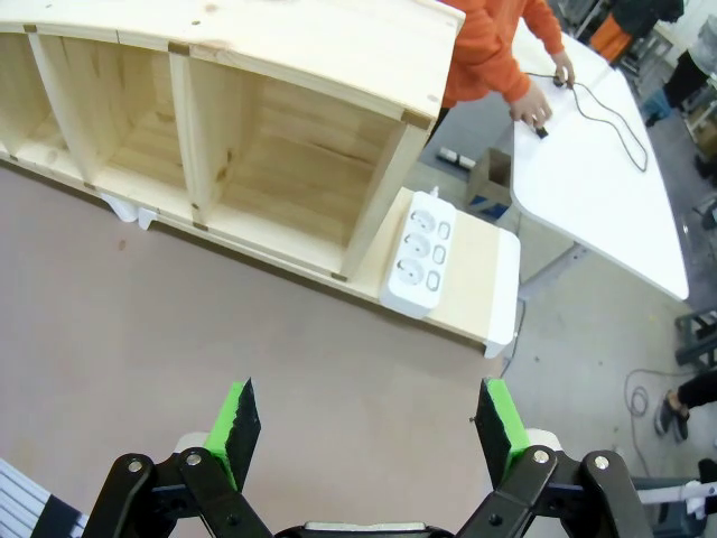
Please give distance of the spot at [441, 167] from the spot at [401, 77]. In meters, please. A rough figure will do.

~1.85 m

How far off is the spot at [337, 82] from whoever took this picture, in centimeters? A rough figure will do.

~26 cm

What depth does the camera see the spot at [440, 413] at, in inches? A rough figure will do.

~21 in

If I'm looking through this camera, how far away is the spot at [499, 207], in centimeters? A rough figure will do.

~182 cm

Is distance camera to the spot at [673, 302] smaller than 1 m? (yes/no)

no

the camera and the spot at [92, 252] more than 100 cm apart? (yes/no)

no

